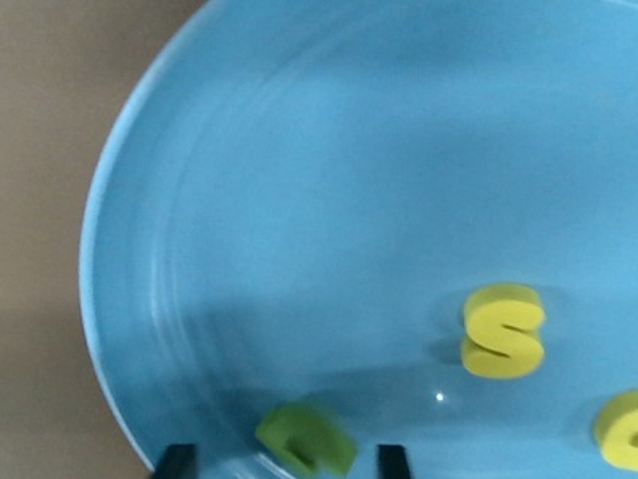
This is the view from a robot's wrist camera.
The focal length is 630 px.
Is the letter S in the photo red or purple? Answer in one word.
Yellow
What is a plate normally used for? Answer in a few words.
Serving or holding food
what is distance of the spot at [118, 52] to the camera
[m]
about 0.139 m
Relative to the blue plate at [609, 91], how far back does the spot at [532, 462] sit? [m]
about 0.047 m
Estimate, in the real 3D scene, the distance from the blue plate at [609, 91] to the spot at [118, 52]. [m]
about 0.106 m
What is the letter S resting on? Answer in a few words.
On the blue plate
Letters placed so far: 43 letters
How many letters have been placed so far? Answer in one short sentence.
43 letters have been placed so far.
